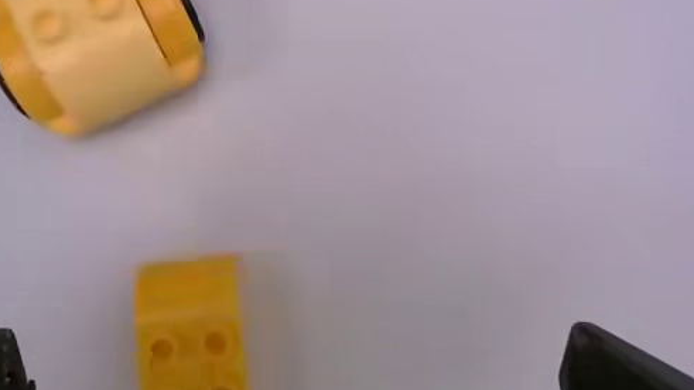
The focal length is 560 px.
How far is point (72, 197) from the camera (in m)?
0.183
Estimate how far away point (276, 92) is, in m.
0.192
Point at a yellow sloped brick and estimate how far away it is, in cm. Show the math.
Position in the image: (192, 361)
Edges: (137, 363), (245, 353)
Size in the image = √((245 - 137)² + (363 - 353)²) = 108 px
True size ≈ 3.1 cm
Depth = focal length · true size / size in the image = 560 · 3.1 / 108 = 16.1 cm
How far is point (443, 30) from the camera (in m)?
0.200
